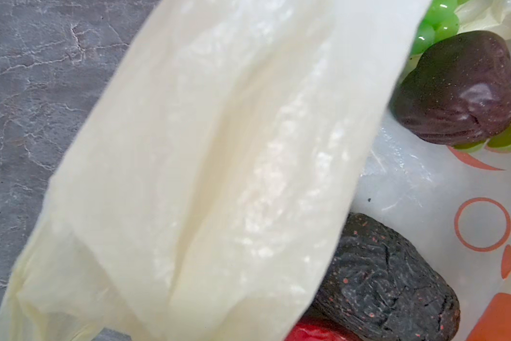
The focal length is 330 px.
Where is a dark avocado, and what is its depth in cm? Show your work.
Location: (386, 296)
Opposite edges: (370, 339), (415, 247)
Size in pixels = √((415 − 370)² + (339 − 247)²) = 102 px
Actual size ≈ 4.4 cm
Distance = focal length × actual size ÷ size in pixels = 330 × 4.4 ÷ 102 = 14.2 cm
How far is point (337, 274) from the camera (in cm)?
14.2
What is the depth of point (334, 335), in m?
0.14
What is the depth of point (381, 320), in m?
0.14
